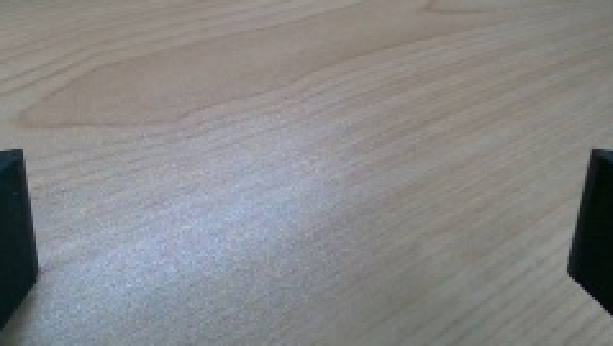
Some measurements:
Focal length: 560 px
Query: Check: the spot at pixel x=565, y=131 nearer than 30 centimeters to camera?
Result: yes
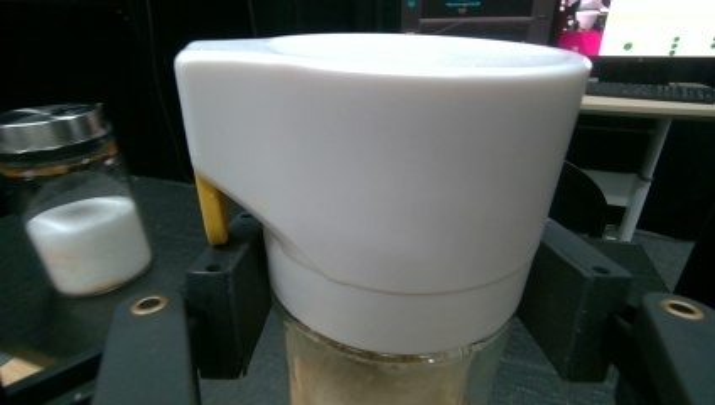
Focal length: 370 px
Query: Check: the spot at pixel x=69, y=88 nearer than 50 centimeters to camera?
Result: no
